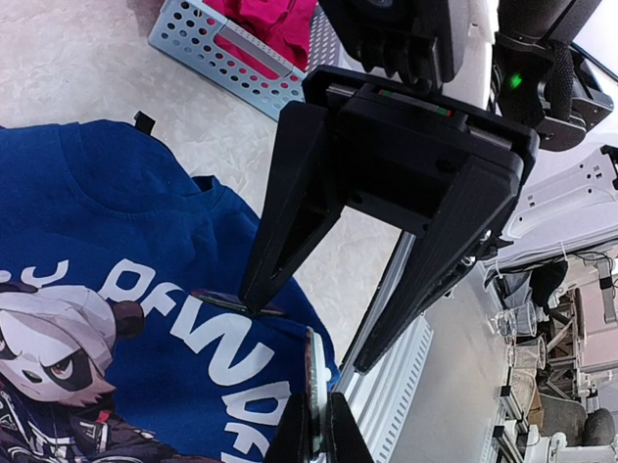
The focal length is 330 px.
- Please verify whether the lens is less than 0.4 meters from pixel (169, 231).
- Yes
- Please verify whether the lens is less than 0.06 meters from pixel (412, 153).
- No
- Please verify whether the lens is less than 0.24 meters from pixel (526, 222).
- No
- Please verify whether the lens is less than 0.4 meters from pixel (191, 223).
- Yes
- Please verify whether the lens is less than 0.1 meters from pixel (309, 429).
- Yes
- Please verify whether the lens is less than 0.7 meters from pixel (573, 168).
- Yes
